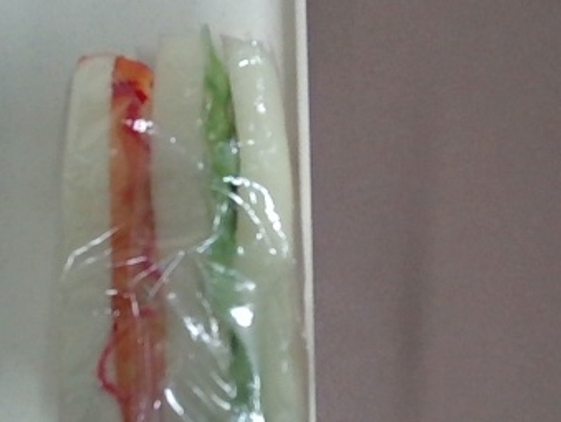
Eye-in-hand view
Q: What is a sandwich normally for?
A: It is normally eaten as a meal or snack.
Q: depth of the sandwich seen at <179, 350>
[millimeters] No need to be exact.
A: 120 mm
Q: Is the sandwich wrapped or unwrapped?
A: The sandwich is wrapped in clear plastic.
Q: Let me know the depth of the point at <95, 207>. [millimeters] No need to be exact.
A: 132 mm
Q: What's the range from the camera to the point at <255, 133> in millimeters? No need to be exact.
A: 147 mm
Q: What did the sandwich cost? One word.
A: Unknown
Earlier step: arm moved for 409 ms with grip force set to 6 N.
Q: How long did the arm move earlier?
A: The arm moved for 409 ms.
